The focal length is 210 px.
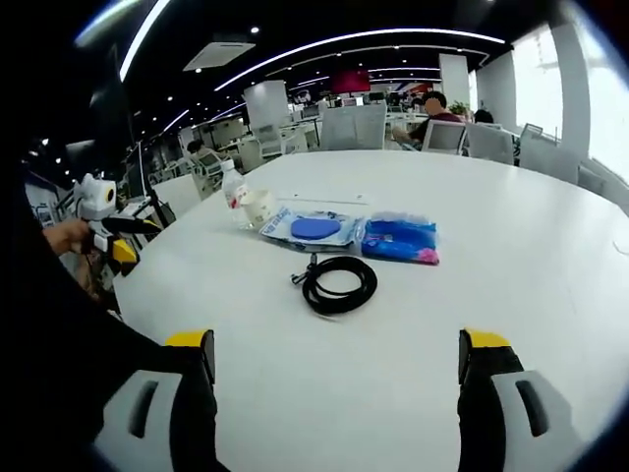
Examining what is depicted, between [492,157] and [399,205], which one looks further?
[492,157]

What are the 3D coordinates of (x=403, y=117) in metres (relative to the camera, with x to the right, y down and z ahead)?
(1.175, -2.059, 2.926)

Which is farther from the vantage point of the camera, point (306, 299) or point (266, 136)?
point (266, 136)

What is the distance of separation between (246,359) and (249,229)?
0.350 metres

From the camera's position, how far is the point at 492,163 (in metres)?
0.743

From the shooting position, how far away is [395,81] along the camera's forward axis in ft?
14.970

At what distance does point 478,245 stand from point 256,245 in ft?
1.533

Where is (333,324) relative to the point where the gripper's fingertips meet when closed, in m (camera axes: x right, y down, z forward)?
(-0.011, 0.058, 0.135)

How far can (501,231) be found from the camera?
0.354 metres

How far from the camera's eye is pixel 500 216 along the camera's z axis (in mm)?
398

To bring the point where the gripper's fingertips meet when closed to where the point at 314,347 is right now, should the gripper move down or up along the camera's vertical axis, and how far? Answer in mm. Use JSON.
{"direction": "down", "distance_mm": 81}

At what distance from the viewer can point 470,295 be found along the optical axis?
25.5cm

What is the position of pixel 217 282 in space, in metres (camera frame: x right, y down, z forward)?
(-0.228, 0.085, 0.356)

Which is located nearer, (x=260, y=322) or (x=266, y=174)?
(x=260, y=322)

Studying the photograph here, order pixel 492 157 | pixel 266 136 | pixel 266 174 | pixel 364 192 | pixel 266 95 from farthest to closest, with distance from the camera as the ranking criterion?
1. pixel 266 95
2. pixel 266 136
3. pixel 492 157
4. pixel 266 174
5. pixel 364 192

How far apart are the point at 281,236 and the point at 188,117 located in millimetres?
6664

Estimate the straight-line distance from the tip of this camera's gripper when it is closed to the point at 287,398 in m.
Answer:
0.153

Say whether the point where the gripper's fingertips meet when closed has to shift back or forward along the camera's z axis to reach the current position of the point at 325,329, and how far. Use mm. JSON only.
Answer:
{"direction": "forward", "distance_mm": 129}

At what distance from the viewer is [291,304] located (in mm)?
299

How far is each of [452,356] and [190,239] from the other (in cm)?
68.5

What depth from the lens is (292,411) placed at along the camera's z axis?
0.556 feet

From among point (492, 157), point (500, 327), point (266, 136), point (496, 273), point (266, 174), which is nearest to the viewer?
point (500, 327)

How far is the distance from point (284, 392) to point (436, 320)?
21.4 cm

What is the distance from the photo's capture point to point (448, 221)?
1.345 ft

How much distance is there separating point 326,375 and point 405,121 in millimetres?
3508

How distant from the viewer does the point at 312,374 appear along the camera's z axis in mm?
208

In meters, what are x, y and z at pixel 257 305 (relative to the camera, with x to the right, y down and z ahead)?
(-0.122, 0.105, 0.304)
